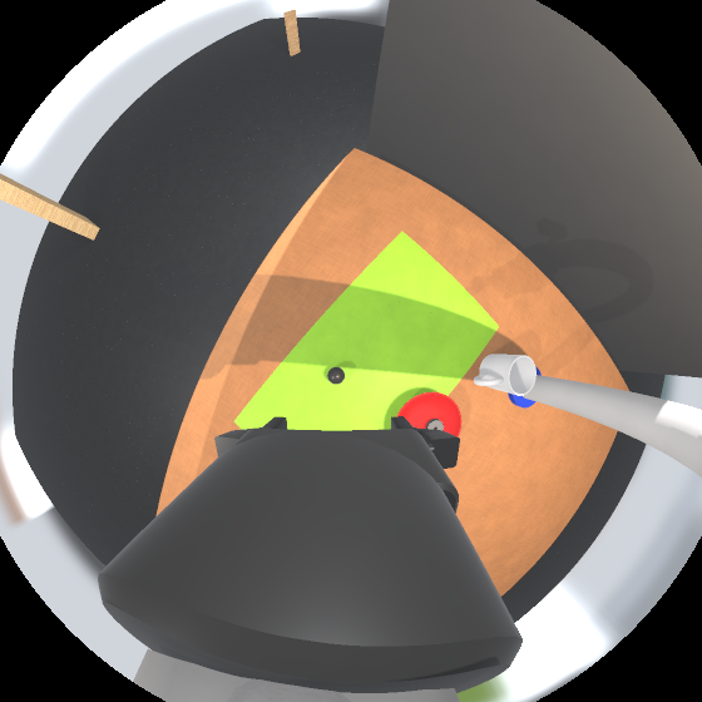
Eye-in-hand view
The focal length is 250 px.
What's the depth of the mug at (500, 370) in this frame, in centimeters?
34.9
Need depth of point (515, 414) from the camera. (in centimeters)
42.3
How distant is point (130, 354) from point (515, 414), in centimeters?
206.2
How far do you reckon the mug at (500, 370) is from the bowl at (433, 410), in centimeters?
13.7
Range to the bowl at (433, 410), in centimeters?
41.0
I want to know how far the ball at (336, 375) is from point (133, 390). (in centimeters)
176.5
